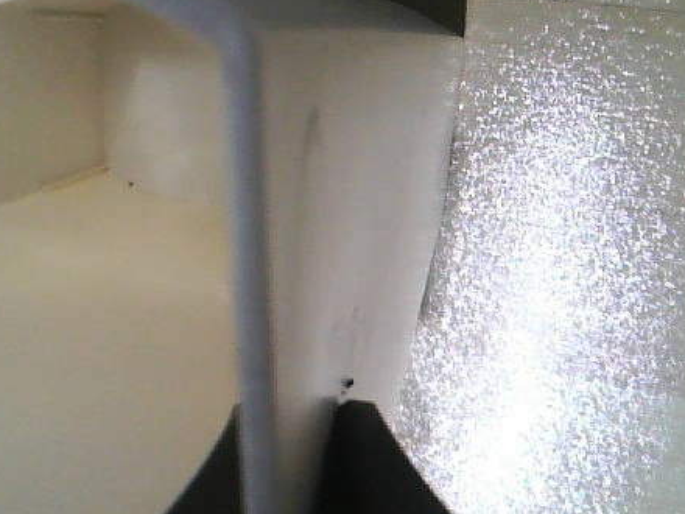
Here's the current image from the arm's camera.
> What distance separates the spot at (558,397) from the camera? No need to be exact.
It's 59 cm away.
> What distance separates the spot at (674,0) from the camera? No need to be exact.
It's 52 cm away.
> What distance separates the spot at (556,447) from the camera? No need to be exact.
It's 60 cm away.
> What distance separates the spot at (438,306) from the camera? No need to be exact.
It's 60 cm away.
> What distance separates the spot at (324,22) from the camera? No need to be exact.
It's 8 cm away.
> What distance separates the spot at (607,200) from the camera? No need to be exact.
It's 56 cm away.
